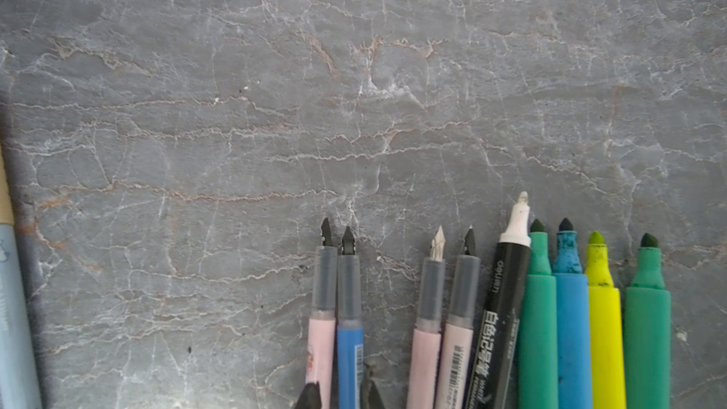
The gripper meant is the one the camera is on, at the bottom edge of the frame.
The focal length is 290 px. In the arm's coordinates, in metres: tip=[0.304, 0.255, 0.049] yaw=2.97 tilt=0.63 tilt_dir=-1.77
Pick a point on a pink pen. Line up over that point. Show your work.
Pink pen: pixel (323, 300)
Where the gripper would land: (333, 371)
Error right in the image ≈ -0.005 m
Error up in the image ≈ 0.030 m
Image right, in the arm's axes = (cos(yaw), sin(yaw)) = (cos(2.97), sin(2.97)) = (-0.985, 0.171)
Image up, in the arm's axes = (-sin(yaw), cos(yaw)) = (-0.171, -0.985)
Move = error right × image right + error up × image up = -0.005 × (-0.985, 0.171) + 0.030 × (-0.171, -0.985) = (0.000, -0.030) m
Goal = tip + move = (0.304, 0.255) + (0.000, -0.030) = (0.304, 0.225) m
Length of the move = √(0.000² + (-0.030)²) = 0.030 m
Lined up before the move (within 0.02 m)? 0.030 ≥ 0.02, so no
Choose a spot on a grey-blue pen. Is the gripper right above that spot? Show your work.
Grey-blue pen: pixel (15, 347)
Where the gripper would land: (333, 371)
Error right in the image ≈ -0.129 m
Error up in the image ≈ 0.012 m
Image right, in the arm's axes = (cos(yaw), sin(yaw)) = (cos(2.97), sin(2.97)) = (-0.985, 0.171)
Image up, in the arm's axes = (-sin(yaw), cos(yaw)) = (-0.171, -0.985)
Move = error right × image right + error up × image up = -0.129 × (-0.985, 0.171) + 0.012 × (-0.171, -0.985) = (0.125, -0.034) m
Goal = tip + move = (0.304, 0.255) + (0.125, -0.034) = (0.429, 0.221) m
Length of the move = √(0.125² + (-0.034)²) = 0.130 m
Lined up (within 0.02 m)? 0.130 ≥ 0.02, so no
